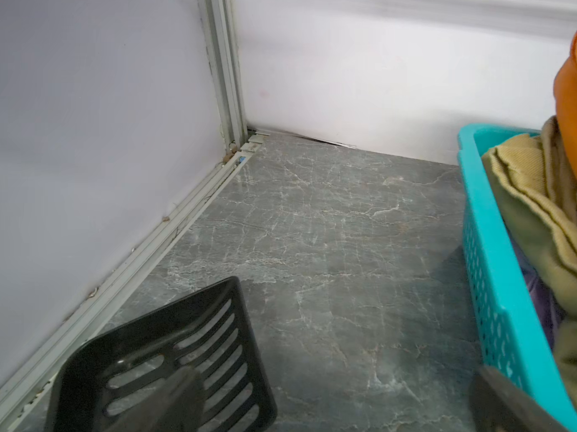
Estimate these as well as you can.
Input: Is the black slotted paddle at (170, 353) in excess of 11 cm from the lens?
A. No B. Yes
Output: B
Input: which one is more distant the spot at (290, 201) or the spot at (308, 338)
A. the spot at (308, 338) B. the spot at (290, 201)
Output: B
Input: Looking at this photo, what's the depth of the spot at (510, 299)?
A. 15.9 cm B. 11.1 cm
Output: B
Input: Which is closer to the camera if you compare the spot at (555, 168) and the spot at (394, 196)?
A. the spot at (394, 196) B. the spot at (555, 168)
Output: B
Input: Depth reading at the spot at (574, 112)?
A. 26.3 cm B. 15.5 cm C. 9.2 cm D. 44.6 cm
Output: B
